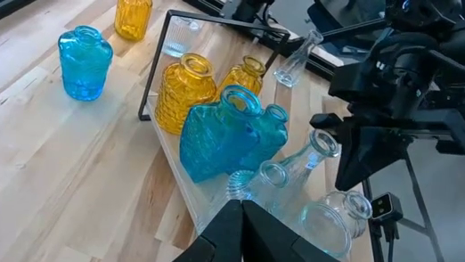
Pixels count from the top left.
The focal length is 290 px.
Would you mind estimating how wide the teal-blue vase at [85, 50] is? Give it in centimeters. Round it.
7 cm.
How long is the teal-blue vase at [85, 50], as best you can tell? Give it in centimeters. Round it.
10 cm.
What's the length of the vector from the amber vase at [189, 88] to the teal-blue vase at [85, 50]? Give it in centimeters. Round it.
15 cm.
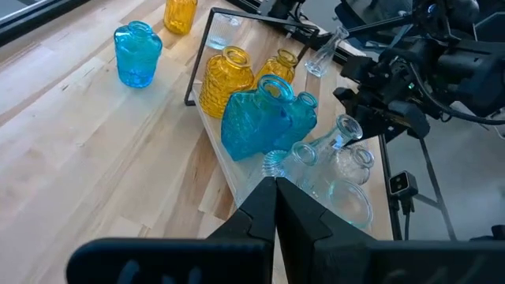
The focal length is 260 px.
What's the length of the vector from the teal-blue vase at [137, 42] to the amber vase at [229, 78]? Give it in centimeters. Round it.
15 cm.
